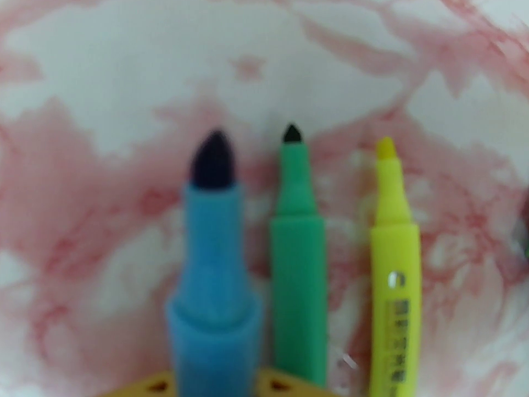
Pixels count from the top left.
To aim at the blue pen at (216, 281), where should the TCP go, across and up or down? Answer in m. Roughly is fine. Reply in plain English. Before approaching the blue pen at (216, 281), the arm must first move 0.00 m to the left and 0.05 m up.
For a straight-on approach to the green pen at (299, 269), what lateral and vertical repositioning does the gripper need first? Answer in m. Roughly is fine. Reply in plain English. Before approaching the green pen at (299, 269), the arm must first move 0.02 m to the right and 0.03 m up.
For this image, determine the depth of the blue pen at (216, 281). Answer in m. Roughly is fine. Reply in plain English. The distance between the camera and the blue pen at (216, 281) comes out to 0.06 m.
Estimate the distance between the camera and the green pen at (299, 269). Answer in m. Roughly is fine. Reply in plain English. The camera is separated from the green pen at (299, 269) by 0.09 m.
